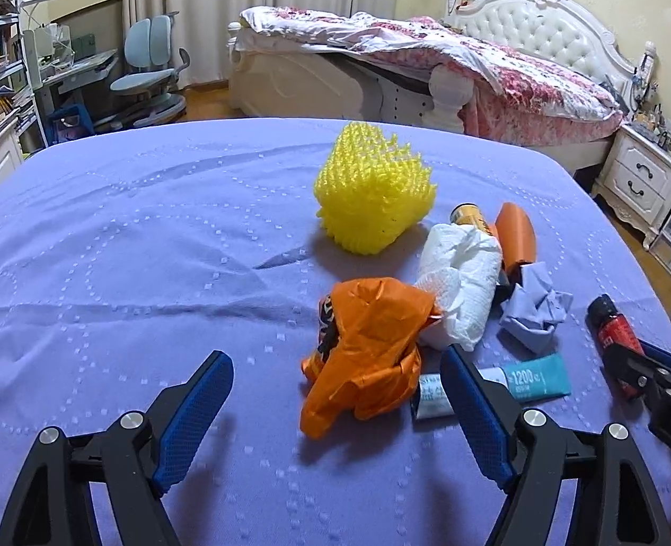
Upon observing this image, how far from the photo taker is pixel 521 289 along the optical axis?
0.508 ft

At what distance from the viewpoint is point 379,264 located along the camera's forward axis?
188 mm

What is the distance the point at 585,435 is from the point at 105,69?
2.17 metres

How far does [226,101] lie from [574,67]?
2559 millimetres

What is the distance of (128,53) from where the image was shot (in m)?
1.52

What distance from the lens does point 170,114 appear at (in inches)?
69.68

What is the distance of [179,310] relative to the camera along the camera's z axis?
155 millimetres

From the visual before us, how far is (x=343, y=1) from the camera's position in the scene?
2181mm

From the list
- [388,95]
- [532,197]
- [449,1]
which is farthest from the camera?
[449,1]

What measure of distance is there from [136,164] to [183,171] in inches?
2.61

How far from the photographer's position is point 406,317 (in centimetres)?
11.5

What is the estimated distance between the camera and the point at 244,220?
20.9 cm

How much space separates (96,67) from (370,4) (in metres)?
2.46

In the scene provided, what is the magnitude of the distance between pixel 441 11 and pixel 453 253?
338.4cm

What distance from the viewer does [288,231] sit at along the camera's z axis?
0.20 metres

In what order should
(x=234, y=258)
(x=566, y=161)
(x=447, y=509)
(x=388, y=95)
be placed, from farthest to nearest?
(x=566, y=161) → (x=388, y=95) → (x=234, y=258) → (x=447, y=509)

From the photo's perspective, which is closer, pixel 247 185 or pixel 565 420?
pixel 565 420

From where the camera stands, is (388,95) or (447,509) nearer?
(447,509)

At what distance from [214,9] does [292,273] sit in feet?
9.06

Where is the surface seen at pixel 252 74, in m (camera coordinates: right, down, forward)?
(-0.465, -1.112, 1.542)

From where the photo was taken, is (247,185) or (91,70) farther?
(91,70)

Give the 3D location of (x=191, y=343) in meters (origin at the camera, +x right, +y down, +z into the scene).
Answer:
(-0.069, 0.034, 0.143)

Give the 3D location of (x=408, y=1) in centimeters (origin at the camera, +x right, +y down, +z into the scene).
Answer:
(76.0, -276.9, 240.1)
